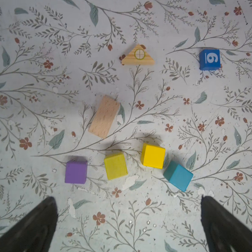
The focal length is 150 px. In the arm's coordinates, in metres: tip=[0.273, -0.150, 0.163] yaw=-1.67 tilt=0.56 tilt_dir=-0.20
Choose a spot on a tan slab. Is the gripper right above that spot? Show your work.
Tan slab: at (104, 116)
Spot straight below the gripper: (124, 163)
Offset right in the picture ≈ -0.031 m
Offset up in the picture ≈ 0.066 m
Picture right, in the arm's axes = (cos(yaw), sin(yaw)) = (cos(-1.67), sin(-1.67)) = (-0.099, -0.995)
Picture up, in the arm's axes = (-sin(yaw), cos(yaw)) = (0.995, -0.099)
Move = offset right × picture right + offset up × picture up = -0.031 × (-0.099, -0.995) + 0.066 × (0.995, -0.099) = (0.069, 0.024) m
New position = tip + move = (0.273, -0.150) + (0.069, 0.024) = (0.342, -0.126) m
Length of the move = √(0.069² + 0.024²) = 0.073 m
Lined up (within 0.02 m)? 0.073 ≥ 0.02, so no
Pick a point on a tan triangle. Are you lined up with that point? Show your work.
Tan triangle: at (138, 55)
Spot straight below the gripper: (124, 163)
Offset right in the picture ≈ 0.025 m
Offset up in the picture ≈ 0.163 m
Picture right, in the arm's axes = (cos(yaw), sin(yaw)) = (cos(-1.67), sin(-1.67)) = (-0.099, -0.995)
Picture up, in the arm's axes = (-sin(yaw), cos(yaw)) = (0.995, -0.099)
Move = offset right × picture right + offset up × picture up = 0.025 × (-0.099, -0.995) + 0.163 × (0.995, -0.099) = (0.160, -0.041) m
New position = tip + move = (0.273, -0.150) + (0.160, -0.041) = (0.433, -0.191) m
Length of the move = √(0.160² + (-0.041)²) = 0.165 m
Lined up (within 0.02 m)? 0.165 ≥ 0.02, so no
